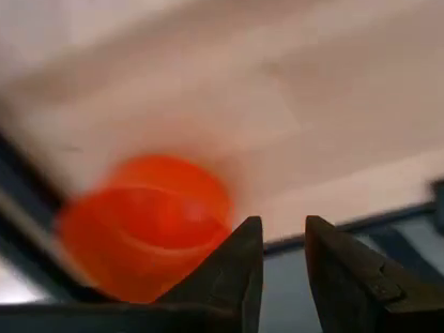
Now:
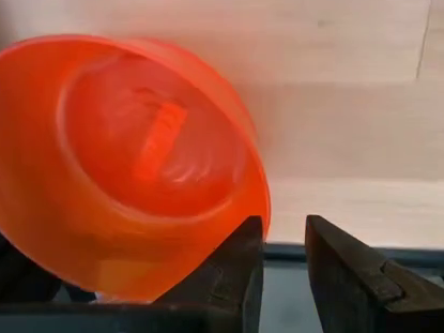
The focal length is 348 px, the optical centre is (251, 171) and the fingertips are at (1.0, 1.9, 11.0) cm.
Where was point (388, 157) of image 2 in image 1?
[314, 170]
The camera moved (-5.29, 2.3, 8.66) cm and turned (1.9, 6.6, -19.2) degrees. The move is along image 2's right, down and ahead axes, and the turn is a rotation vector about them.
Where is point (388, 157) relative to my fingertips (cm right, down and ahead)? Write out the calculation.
Match in image 1: (314, 170)
Lens distortion: small
Without the rotation = (314, 170) rotated by (-1.9, -6.6, 19.2) degrees = (269, 195)
Shift in x = 269 - 388 = -119 px
Pixels from centre = 269 - 251 = 18 px
Depth = (focal length · move right - pixels from centre · move ahead) / shift = (348 · (-5.29) - 18 · 8.66) / (-119) = (-1840.92 - 155.88) / (-119) = -1996.8 / (-119) = 16.8 cm
Right of the camera = (x - centre x) · depth / focal length = (388 - 251) · 16.8 / 348 = 6.6 cm
Down from the camera = (y - centre y) · depth / focal length = (157 - 171) · 16.8 / 348 = -0.7 cm
From the fingertips = (right, down, depth) - fingertips = (6.6, -0.7, 16.8) - (1.0, 1.9, 11.0) = (5.6, -2.6, 5.8) cm
Between the fingers? no
